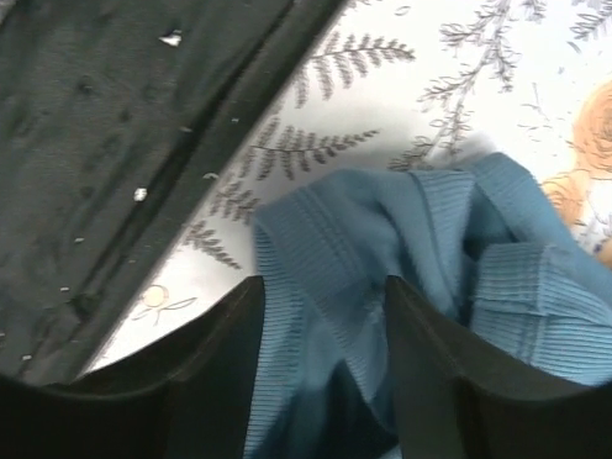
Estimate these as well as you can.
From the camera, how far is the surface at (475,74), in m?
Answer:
It's about 0.170 m away.
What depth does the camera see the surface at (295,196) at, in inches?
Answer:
The surface at (295,196) sits about 5.9 in away.
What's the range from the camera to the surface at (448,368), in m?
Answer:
The depth is 0.077 m.
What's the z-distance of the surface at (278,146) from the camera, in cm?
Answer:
The depth is 16.5 cm.
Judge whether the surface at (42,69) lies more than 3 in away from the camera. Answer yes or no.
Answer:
yes
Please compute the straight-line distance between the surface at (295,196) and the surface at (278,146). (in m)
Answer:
Looks like 0.025 m.
